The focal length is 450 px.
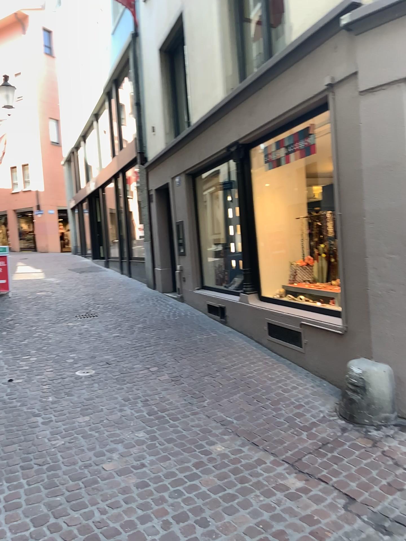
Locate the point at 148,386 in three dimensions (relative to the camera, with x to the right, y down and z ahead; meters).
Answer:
(-0.56, 1.19, 4.53)

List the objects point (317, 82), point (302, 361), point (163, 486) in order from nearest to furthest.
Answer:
1. point (163, 486)
2. point (317, 82)
3. point (302, 361)

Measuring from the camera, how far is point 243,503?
2.65 m

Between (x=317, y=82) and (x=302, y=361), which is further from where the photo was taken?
(x=302, y=361)

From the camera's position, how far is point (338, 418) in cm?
365

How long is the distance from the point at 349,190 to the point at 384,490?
230cm

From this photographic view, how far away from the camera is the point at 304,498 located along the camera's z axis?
269 centimetres

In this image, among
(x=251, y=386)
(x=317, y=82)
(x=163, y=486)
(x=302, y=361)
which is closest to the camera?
(x=163, y=486)

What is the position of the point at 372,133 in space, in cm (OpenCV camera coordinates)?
(133, -108, 356)

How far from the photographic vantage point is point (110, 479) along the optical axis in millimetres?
2896

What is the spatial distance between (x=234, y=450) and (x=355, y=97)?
290cm

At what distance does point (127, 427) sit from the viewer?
3.64 meters

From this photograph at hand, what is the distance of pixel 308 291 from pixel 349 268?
949 mm

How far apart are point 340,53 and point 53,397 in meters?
4.00

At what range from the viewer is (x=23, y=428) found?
11.9 feet

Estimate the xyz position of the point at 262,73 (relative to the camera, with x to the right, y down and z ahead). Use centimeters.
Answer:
(62, -209, 482)

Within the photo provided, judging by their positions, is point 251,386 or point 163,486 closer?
point 163,486

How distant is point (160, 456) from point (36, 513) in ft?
2.95

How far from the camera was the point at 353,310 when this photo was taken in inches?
156

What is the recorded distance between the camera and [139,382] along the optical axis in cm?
464

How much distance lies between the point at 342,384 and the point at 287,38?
341cm

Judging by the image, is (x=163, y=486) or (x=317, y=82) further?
(x=317, y=82)

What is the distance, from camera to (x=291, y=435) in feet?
11.3
